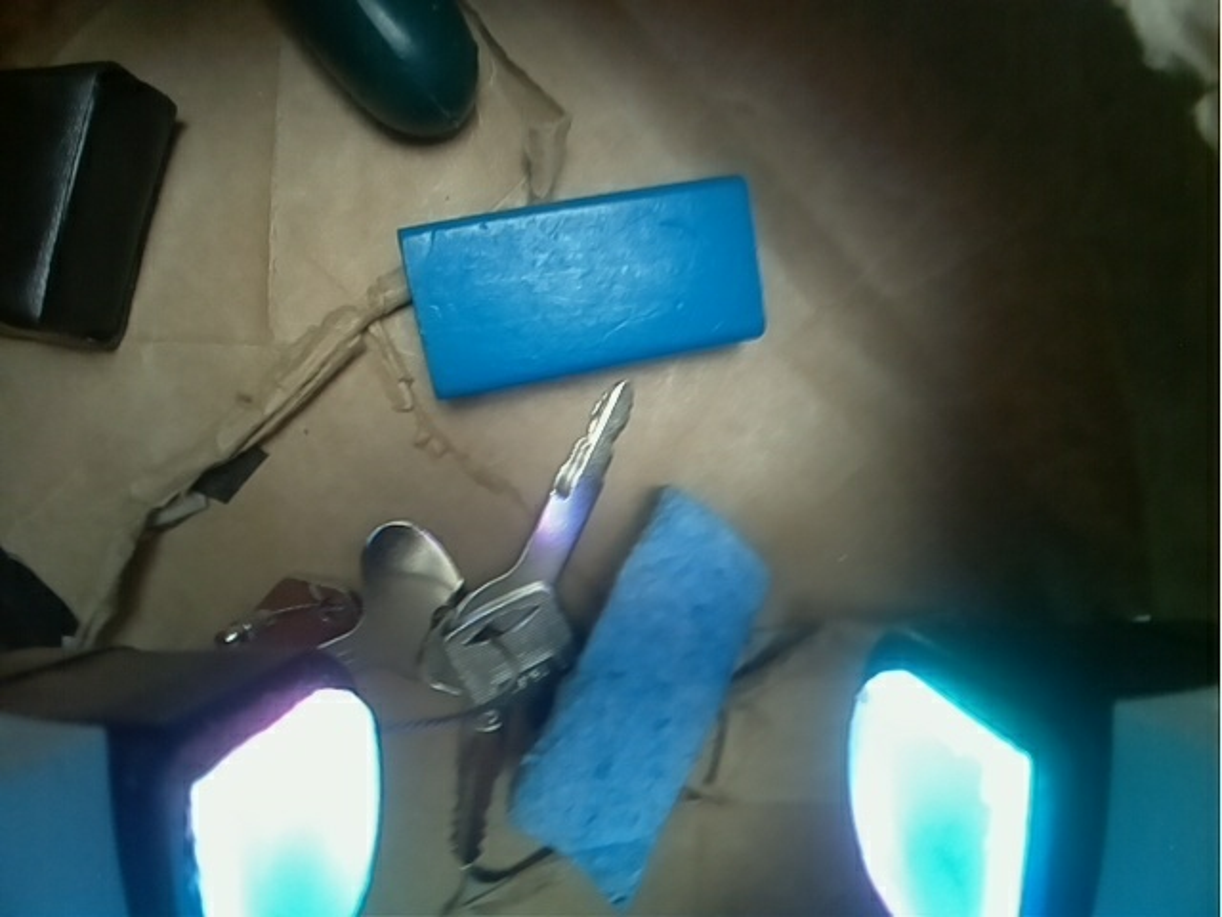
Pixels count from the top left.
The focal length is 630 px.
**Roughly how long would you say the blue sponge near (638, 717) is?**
approximately 6.4 cm

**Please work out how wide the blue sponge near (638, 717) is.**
approximately 2.8 cm

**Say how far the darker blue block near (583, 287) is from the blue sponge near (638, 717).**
approximately 7.5 cm

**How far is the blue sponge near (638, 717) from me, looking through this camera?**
approximately 10.8 cm

